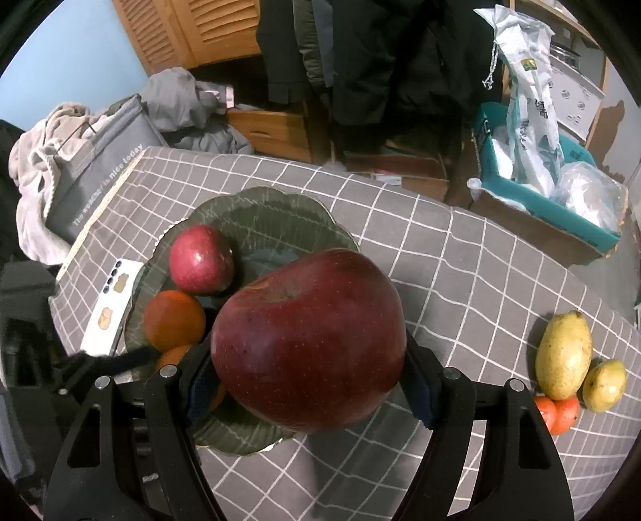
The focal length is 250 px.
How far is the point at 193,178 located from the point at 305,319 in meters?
0.350

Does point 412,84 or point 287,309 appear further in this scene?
point 412,84

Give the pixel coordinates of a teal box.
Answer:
(549, 208)

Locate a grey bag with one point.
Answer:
[96, 176]

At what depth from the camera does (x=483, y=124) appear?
32.0 centimetres

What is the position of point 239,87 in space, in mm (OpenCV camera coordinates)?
(-271, -663, 759)

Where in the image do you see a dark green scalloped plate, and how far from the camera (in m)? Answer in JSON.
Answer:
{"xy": [281, 216], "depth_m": 0.253}

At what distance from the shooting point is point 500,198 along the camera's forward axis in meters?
0.291

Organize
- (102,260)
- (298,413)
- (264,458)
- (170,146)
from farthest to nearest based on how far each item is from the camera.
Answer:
(170,146)
(102,260)
(264,458)
(298,413)

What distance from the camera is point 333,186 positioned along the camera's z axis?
0.265 meters

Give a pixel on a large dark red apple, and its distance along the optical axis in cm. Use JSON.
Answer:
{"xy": [309, 341], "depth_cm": 6.2}

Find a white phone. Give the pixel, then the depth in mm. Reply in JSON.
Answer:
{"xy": [108, 307], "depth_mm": 253}

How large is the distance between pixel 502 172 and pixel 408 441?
0.427 metres

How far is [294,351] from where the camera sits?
2.41 inches

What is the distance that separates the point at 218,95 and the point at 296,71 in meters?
0.393

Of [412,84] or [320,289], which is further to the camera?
[412,84]

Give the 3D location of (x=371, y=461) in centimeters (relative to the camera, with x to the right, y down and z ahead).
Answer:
(4.5, 14.8, 13.3)

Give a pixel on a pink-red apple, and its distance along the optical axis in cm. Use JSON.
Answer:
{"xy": [200, 258], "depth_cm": 20.6}

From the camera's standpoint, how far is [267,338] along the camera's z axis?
63 millimetres

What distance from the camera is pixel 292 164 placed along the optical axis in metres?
0.293

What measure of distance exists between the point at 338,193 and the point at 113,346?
0.336 meters

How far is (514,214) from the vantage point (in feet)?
0.974

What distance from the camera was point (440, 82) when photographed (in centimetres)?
33.1
